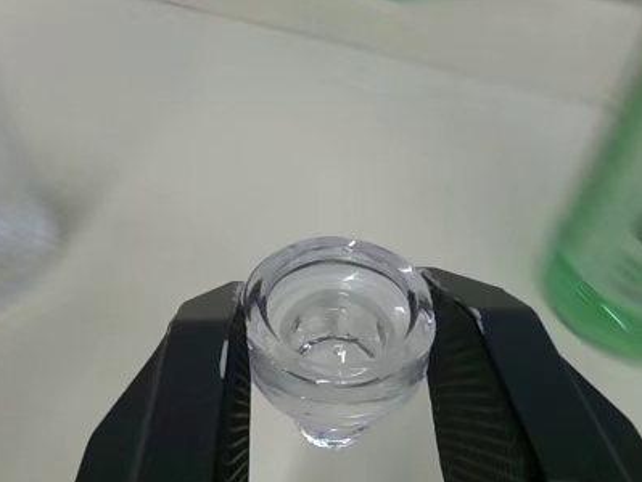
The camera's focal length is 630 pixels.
> Distance, the spot at pixel (599,278) to the spot at pixel (499,408)? Answer in millimeters.
approx. 158 mm
> What's the distance from my viewpoint to the spot at pixel (71,262)? Answer in millimeters.
approx. 226 mm
> checking depth order, the spot at pixel (504,370) or the spot at pixel (290,318) nearer the camera?
the spot at pixel (504,370)
> Figure out the depth difference between the spot at pixel (599,278) and the closer spot at pixel (499,408)
Answer in millimeters.
approx. 141 mm
> Is the spot at pixel (568,314) at a shallower depth than the spot at pixel (166,423)?
no
> Find the real distance, not the image one, between the spot at pixel (166,423) and the spot at pixel (290,318). Answer in millimeters.
approx. 38 mm
> Distance between the spot at pixel (568,314) and the spot at pixel (71,262) please
Answer in millimeters.
approx. 177 mm
